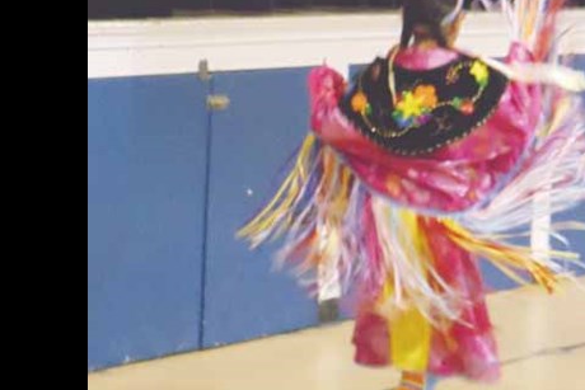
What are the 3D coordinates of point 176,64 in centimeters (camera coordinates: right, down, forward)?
(-34, -39, 1229)

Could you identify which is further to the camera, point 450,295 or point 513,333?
point 513,333

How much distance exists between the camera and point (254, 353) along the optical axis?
12695 millimetres

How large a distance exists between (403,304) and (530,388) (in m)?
1.90

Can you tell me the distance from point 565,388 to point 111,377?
1.31 meters

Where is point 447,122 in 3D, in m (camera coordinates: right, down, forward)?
(0.37, -0.17, 9.96)

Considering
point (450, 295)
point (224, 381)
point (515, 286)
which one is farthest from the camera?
point (515, 286)

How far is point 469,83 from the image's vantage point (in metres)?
9.97

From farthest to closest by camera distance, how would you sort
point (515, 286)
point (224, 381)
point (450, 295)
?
point (515, 286) → point (224, 381) → point (450, 295)

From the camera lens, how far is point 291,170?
33.7ft

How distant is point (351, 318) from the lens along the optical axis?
1378 cm

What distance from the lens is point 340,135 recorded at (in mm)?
10083

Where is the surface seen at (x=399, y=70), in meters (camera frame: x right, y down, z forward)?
(0.26, -0.30, 10.03)

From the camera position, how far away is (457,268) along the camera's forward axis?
10023 millimetres

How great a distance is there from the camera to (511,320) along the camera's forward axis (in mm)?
13864

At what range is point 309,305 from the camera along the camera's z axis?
13420 millimetres

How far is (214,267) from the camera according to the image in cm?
1268

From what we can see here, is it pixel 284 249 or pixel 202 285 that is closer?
pixel 284 249

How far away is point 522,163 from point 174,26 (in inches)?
92.9

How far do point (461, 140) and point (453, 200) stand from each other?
15 cm

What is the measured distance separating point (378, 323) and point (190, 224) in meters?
2.32

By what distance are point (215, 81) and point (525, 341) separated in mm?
1402

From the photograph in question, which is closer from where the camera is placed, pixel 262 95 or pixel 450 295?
pixel 450 295
